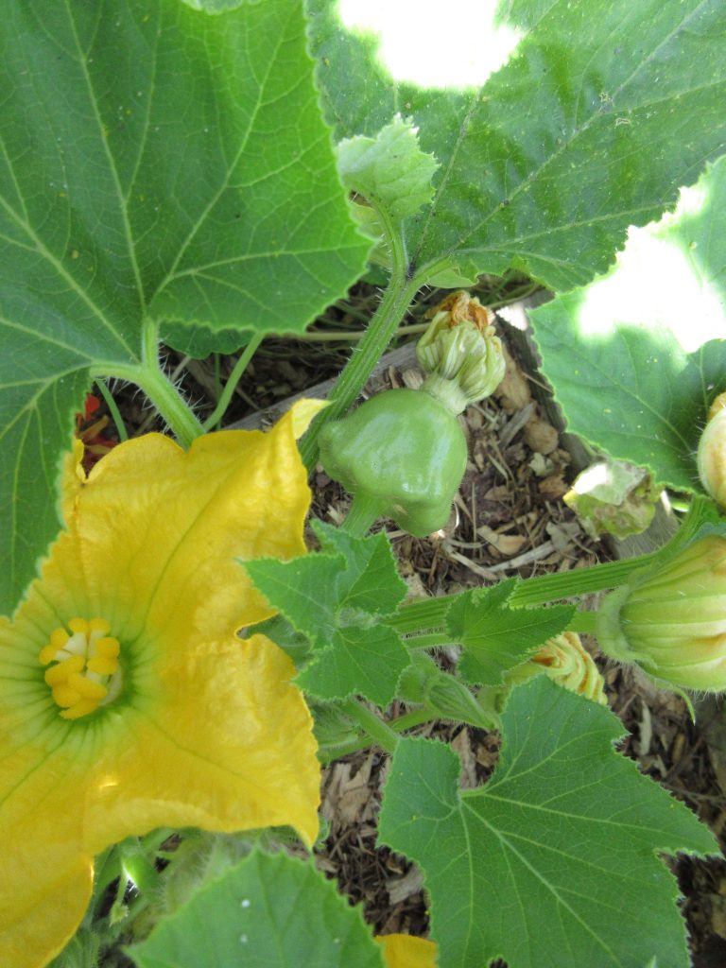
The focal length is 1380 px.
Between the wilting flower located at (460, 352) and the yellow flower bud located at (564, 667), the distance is 13.7 centimetres.
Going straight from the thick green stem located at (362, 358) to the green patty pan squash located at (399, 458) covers 6.5 centimetres.
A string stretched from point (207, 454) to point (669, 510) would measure 33.3 centimetres.
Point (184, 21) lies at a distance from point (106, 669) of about 23.7 centimetres.
